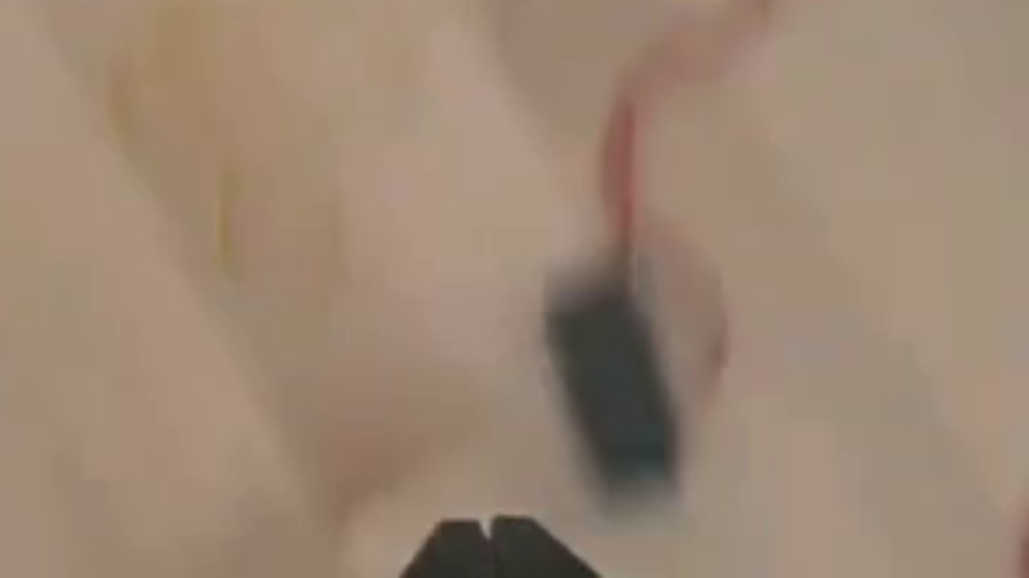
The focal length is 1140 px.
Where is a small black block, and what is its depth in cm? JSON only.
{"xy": [614, 383], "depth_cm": 26.8}
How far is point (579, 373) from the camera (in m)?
0.27
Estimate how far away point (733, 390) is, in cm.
26.6
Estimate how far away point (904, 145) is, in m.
0.26
